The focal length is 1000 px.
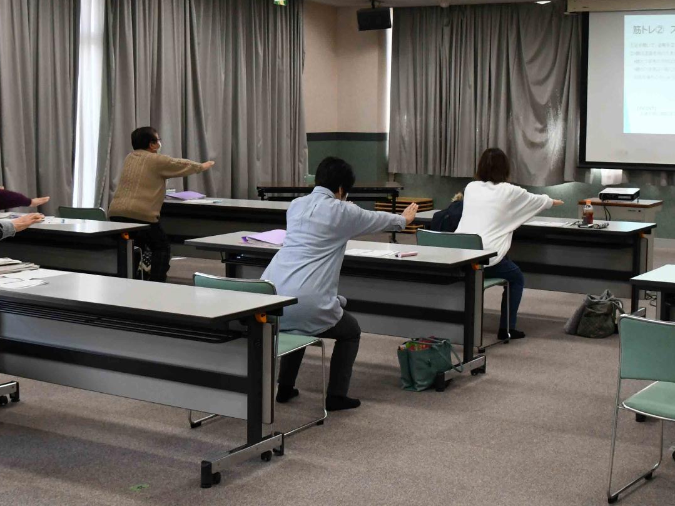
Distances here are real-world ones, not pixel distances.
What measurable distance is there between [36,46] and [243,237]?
338 centimetres

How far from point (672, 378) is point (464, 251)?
2171mm

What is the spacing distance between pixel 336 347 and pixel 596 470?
1.39 meters

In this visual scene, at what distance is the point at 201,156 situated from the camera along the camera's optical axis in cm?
1013

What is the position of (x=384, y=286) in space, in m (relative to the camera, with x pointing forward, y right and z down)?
(5.70, 0.27, 0.19)

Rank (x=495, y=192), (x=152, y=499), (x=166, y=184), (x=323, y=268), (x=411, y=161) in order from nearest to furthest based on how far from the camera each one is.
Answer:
(x=152, y=499) → (x=323, y=268) → (x=495, y=192) → (x=166, y=184) → (x=411, y=161)

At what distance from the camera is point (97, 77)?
29.6ft

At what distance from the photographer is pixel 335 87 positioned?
490 inches

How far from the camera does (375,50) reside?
12215mm

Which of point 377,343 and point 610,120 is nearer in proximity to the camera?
point 377,343

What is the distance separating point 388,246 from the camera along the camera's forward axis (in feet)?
19.2

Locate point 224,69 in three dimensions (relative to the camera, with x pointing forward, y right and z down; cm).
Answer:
(1035, -116, -190)

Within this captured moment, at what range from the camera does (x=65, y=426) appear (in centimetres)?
456

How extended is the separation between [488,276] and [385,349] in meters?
0.79

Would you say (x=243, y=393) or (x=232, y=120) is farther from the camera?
(x=232, y=120)

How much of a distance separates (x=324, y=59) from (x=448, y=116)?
5.47 ft

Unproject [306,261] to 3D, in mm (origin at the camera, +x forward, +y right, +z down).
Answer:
(4583, -143, 40)

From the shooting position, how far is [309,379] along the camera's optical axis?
17.6 ft

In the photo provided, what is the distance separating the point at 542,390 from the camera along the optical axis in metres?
5.25

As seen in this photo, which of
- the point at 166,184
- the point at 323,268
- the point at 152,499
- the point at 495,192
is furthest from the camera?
the point at 166,184

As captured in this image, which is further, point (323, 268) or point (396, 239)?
point (396, 239)

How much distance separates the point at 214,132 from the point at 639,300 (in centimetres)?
488

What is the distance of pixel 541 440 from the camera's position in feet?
14.4
